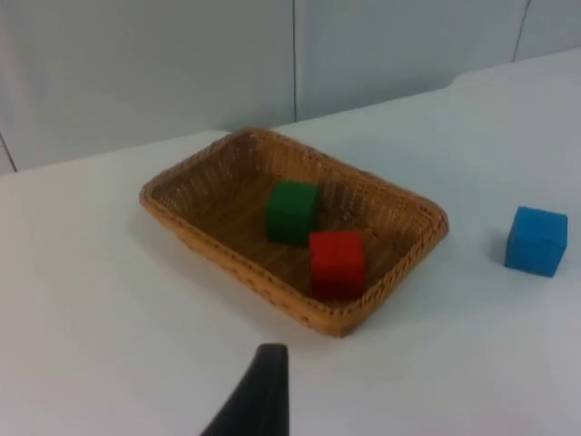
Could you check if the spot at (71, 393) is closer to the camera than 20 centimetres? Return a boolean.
false

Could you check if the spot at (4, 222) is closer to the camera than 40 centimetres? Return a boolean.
false

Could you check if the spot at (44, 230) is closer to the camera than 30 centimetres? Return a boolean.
false

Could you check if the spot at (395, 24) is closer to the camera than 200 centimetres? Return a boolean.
true

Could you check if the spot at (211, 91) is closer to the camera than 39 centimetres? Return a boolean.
false

